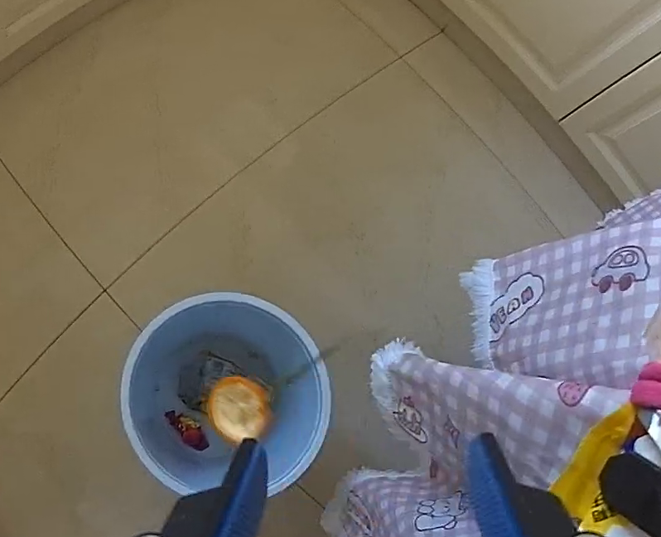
Question: What's the z-distance of the spot at pixel (x=629, y=382) from the camera? Report lengths in centimeters. Round it.
Answer: 33

Question: Camera-to-spot at pixel (x=352, y=452) range? Report lengths in centimeters. Round it.
Answer: 83

Question: Can you tell how far the spot at pixel (x=107, y=318) is from the camera? Report lengths in centimeters. Round it.
Answer: 77

Question: So how far away from us is the spot at pixel (x=388, y=166) in this picture? Report lengths in centimeters. Round it.
Answer: 99

